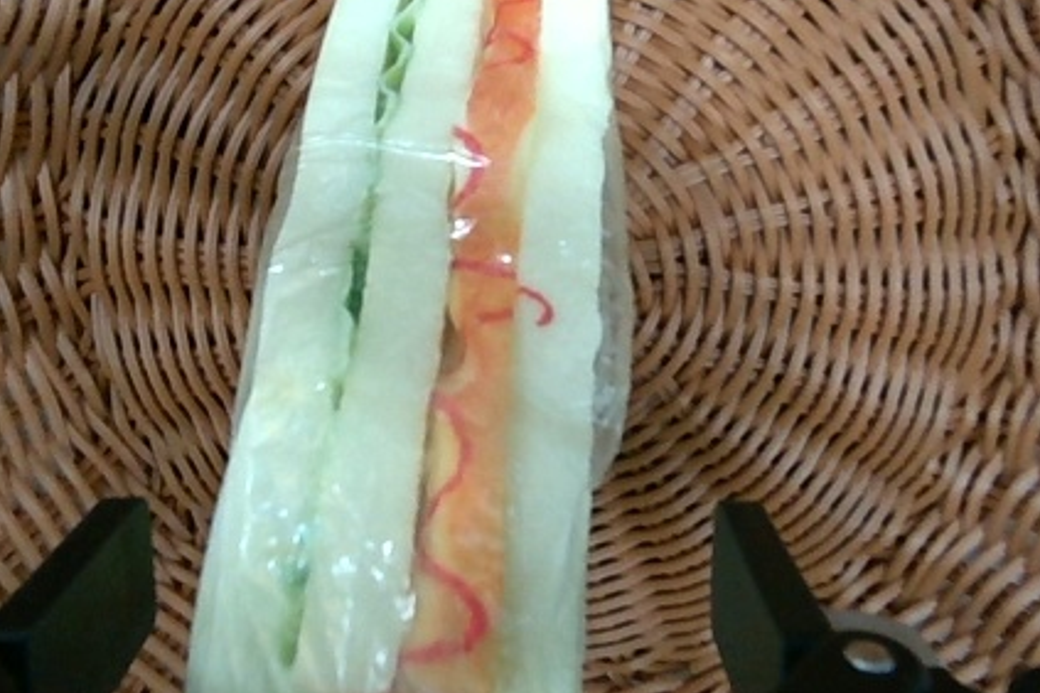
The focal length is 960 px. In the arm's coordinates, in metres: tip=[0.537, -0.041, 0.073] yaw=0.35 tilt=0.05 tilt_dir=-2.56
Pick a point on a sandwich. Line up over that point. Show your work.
Sandwich: at (431, 394)
Going straight down, the gripper lands at: (440, 517)
Error right in the image ≈ 0.003 m
Error up in the image ≈ 0.034 m
Image right, in the arm's axes = (cos(yaw), sin(yaw)) = (cos(0.35), sin(0.35)) = (0.939, 0.343)
Image up, in the arm's axes = (-sin(yaw), cos(yaw)) = (-0.343, 0.939)
Move = error right · image right + error up · image up = 0.003 · (0.939, 0.343) + 0.034 · (-0.343, 0.939) = (-0.009, 0.033) m
Target = tip + move = (0.537, -0.041) + (-0.009, 0.033) = (0.528, -0.008) m
Length of the move = √((-0.009)² + 0.033²) = 0.034 m
Lined up to begin with (within 0.02 m)? 0.034 ≥ 0.02, so no
